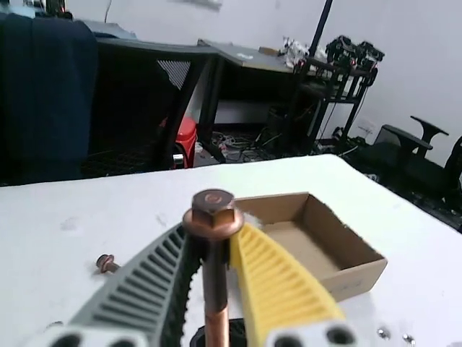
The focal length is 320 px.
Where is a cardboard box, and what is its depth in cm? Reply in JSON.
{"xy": [297, 220], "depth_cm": 48.8}
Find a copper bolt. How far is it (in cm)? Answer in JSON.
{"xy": [212, 220], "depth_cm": 11.0}
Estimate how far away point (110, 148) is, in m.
0.72
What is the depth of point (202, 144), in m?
2.30
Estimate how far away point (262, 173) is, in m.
0.62
